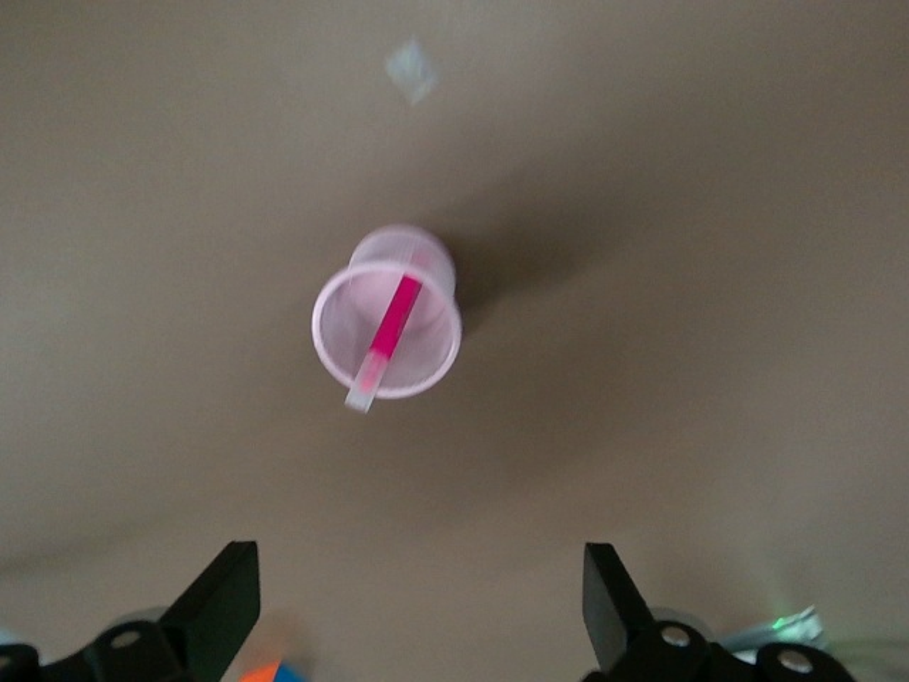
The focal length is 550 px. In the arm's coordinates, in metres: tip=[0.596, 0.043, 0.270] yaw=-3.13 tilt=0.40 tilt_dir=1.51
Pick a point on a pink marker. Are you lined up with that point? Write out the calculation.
Pink marker: at (367, 380)
Spot straight below the gripper: (450, 290)
Gap right in the picture ≈ -0.053 m
Gap up in the picture ≈ -0.046 m
Picture right, in the arm's axes = (cos(yaw), sin(yaw)) = (cos(-3.13), sin(-3.13)) = (-1.000, -0.012)
Picture up, in the arm's axes = (-sin(yaw), cos(yaw)) = (0.012, -1.000)
Move = gap right * picture right + gap up * picture up = -0.053 * (-1.000, -0.012) + (-0.046) * (0.012, -1.000) = (0.052, 0.047) m
New position = tip + move = (0.596, 0.043) + (0.052, 0.047) = (0.648, 0.090) m
Distance to move = sqrt(0.052^2 + 0.047^2) = 0.070 m
Lined up (within 0.02 m)? 0.070 >= 0.02, so no
